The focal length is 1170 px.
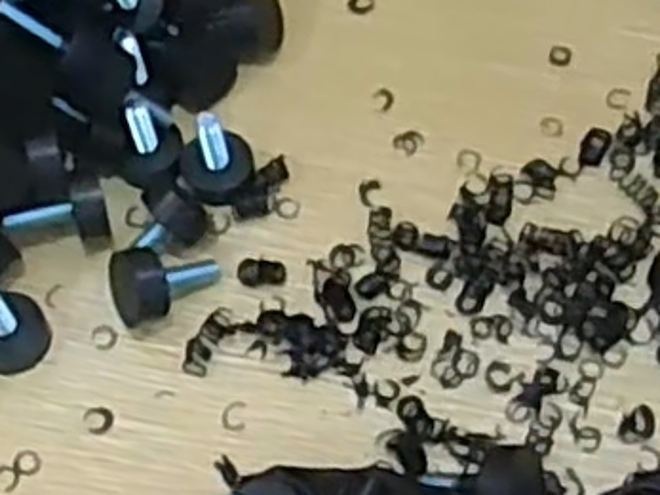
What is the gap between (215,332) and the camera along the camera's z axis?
373mm

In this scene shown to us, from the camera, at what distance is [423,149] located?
40.8 centimetres

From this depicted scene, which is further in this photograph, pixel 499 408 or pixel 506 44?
pixel 506 44

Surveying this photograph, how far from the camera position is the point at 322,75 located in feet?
1.407

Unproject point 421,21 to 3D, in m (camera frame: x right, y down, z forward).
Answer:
(0.034, -0.083, 0.439)

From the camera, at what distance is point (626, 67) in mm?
419

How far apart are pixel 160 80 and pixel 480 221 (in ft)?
0.403

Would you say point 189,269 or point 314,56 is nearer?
point 189,269

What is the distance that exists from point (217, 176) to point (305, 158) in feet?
0.104

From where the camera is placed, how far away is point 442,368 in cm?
36.7

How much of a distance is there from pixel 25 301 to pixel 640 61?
0.747 ft

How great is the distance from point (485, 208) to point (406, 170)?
0.031m

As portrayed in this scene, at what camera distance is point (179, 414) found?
0.364 metres

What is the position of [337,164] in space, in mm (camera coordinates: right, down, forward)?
(3, -28, 407)

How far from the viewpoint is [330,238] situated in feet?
1.288

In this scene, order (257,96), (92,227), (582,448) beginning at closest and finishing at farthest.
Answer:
1. (582,448)
2. (92,227)
3. (257,96)

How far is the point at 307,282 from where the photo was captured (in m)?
0.384

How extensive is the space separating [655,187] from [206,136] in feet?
0.497

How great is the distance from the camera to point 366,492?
0.330m

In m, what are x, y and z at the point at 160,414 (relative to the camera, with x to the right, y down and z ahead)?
(-0.053, 0.052, 0.364)

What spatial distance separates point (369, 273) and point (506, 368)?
55 millimetres

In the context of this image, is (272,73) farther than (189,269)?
Yes

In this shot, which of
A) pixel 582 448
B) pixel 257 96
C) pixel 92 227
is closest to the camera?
pixel 582 448
